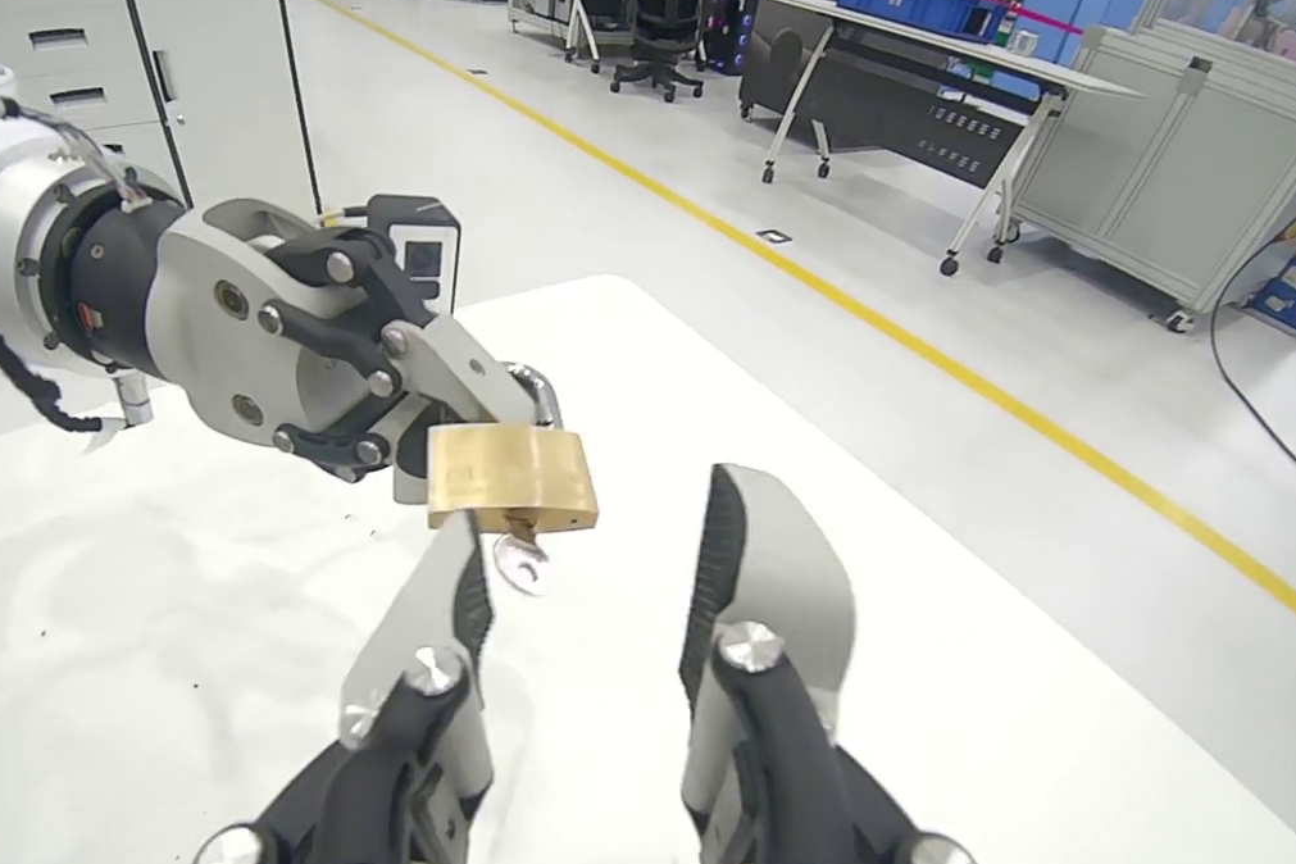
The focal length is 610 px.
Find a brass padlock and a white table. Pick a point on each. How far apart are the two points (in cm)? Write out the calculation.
Brass padlock: pixel (512, 476), depth ≈ 17.4 cm
White table: pixel (890, 587), depth ≈ 38.7 cm
Difference in the image plane ≈ 22.7 cm
Depth difference = 38.7 − 17.4 = 21.3 cm
Distance = √(difference in the image plane² + depth difference²) = √(22.7² + 21.3²) = 31.1 cm
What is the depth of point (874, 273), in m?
2.33
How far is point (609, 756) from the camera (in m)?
0.30
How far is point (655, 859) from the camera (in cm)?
27.2
